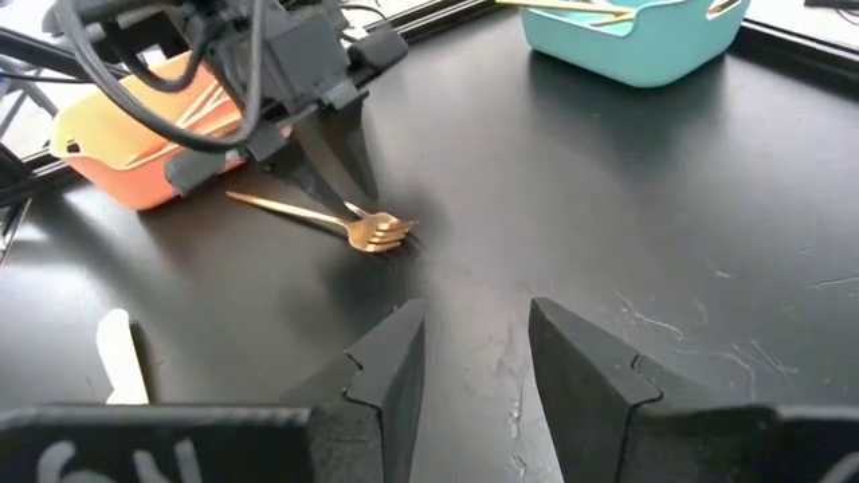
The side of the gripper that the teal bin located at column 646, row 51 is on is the right.
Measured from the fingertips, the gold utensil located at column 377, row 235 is 218 millimetres away.
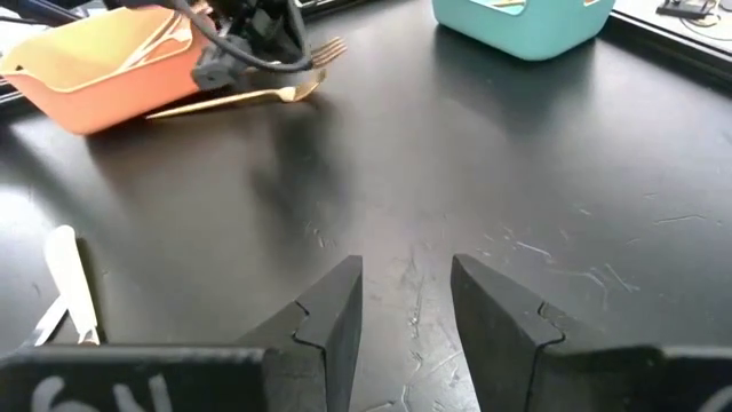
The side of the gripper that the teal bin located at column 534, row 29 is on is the right.
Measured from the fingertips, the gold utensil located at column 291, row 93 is 352 millimetres away.
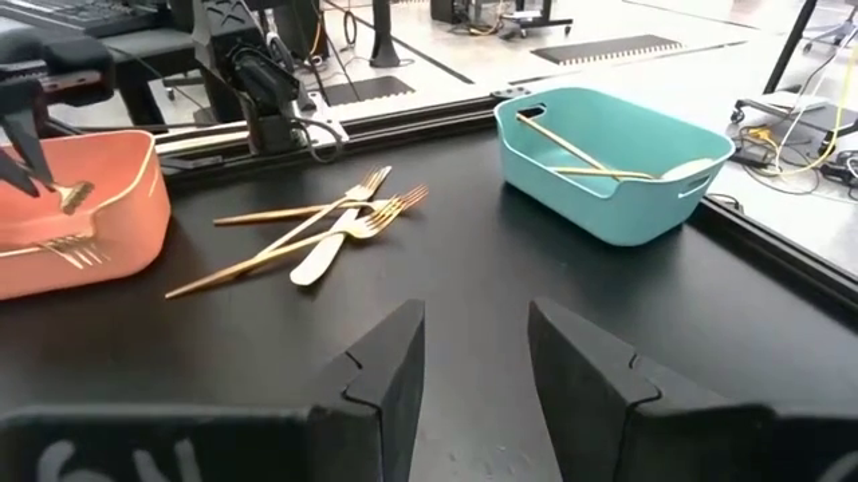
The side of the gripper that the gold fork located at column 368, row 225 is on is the left.
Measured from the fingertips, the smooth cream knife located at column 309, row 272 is 283 millimetres away.
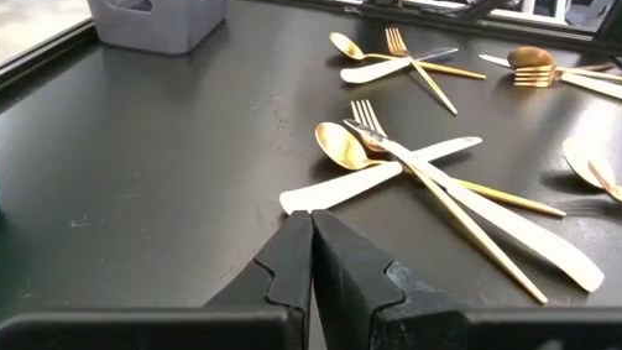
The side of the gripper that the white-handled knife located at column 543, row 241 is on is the right.
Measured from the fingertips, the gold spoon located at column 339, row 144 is 240 millimetres away.
